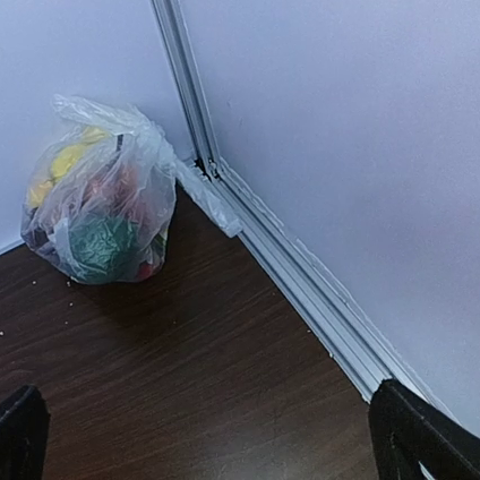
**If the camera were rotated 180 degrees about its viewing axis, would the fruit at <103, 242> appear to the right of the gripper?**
Yes

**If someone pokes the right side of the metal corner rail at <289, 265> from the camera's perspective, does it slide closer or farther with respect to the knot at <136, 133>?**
Closer

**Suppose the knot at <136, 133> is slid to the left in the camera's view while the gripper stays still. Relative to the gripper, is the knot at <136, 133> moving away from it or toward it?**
Away from it

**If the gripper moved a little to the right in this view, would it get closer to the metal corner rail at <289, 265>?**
Yes

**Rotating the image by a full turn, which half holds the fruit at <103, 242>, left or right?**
Left

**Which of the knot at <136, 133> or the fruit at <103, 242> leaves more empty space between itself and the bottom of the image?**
The knot

